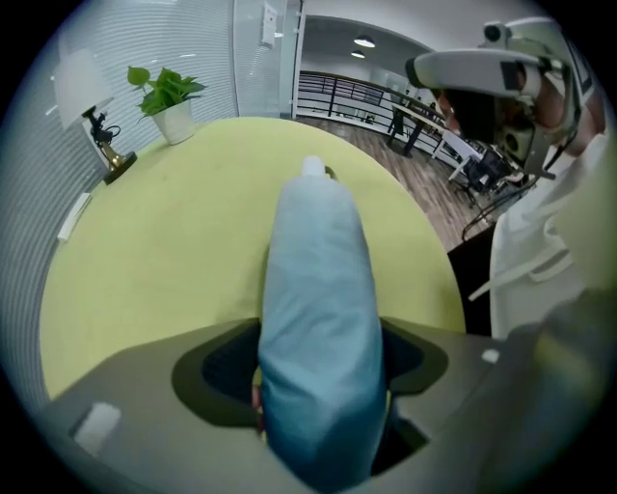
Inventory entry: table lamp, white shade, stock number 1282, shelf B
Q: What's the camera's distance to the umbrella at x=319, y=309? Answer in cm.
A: around 7.2cm
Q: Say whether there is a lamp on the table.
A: Yes, there is.
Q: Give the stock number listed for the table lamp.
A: 1282
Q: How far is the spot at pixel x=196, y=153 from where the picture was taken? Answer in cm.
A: around 21.8cm
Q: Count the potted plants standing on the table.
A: There is one potted plant on the table.
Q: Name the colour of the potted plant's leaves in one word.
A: Green
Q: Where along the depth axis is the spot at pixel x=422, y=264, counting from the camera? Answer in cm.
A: around 14.8cm
